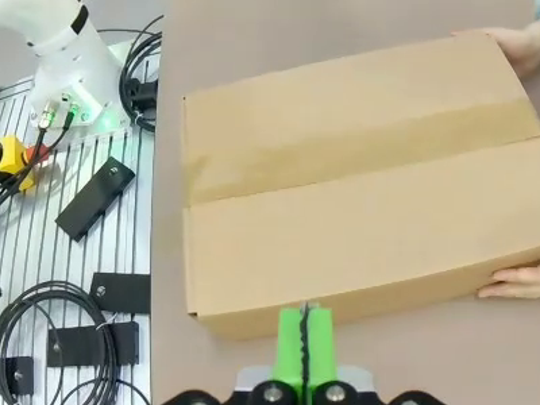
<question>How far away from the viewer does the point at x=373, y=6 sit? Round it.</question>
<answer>26in</answer>
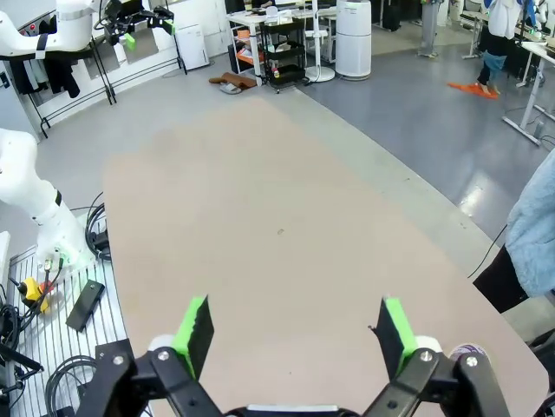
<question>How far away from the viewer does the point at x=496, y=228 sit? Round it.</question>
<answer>63in</answer>
